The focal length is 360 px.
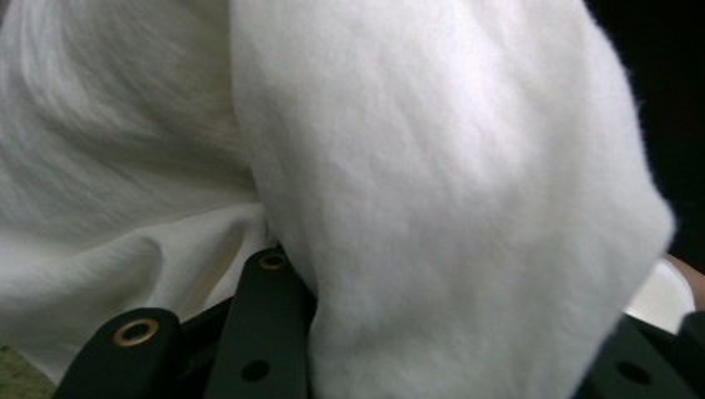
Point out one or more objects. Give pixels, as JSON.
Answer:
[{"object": "white cloth", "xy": [449, 167]}]

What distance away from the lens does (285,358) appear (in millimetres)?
61

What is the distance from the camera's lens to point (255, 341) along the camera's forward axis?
0.064m
